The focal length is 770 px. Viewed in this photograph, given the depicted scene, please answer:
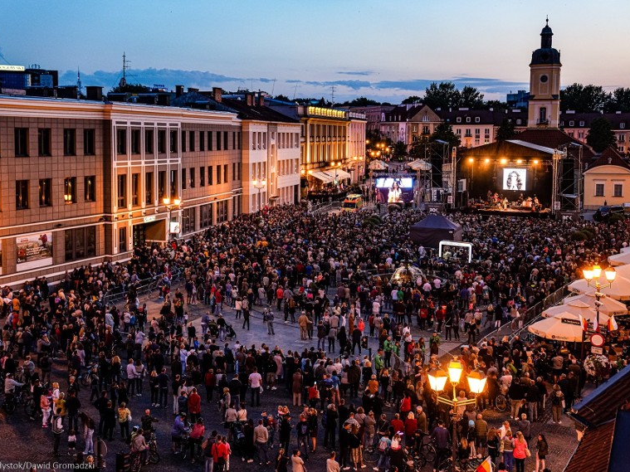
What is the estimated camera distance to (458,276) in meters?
35.2

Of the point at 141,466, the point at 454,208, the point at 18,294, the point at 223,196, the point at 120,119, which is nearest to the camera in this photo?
the point at 141,466

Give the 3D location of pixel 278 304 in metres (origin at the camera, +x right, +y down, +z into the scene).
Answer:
(-1.54, 2.90, 32.52)

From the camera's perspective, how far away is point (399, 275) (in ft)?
115

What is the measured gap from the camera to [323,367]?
71.0 feet

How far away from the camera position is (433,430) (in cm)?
1827

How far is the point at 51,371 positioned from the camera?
914 inches

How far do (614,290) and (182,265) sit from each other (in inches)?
808

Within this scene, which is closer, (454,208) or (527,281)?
(527,281)

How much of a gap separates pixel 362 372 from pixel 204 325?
7059 mm

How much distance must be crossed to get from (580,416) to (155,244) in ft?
123

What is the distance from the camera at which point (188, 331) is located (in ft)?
90.1

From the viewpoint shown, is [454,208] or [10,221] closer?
[10,221]

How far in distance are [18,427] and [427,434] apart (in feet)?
33.1

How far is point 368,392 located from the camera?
783 inches

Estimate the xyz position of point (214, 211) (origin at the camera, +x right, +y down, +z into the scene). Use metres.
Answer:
(-7.53, -1.80, 57.94)

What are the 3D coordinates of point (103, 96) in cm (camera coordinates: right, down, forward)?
(-1240, -817, 4525)

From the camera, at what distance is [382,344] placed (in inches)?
1006

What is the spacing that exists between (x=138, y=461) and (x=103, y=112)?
28057 millimetres

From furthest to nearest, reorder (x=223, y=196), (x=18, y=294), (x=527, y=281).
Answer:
1. (x=223, y=196)
2. (x=527, y=281)
3. (x=18, y=294)

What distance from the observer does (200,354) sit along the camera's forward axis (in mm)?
23598

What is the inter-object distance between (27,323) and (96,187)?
662 inches

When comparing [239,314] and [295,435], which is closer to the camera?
[295,435]
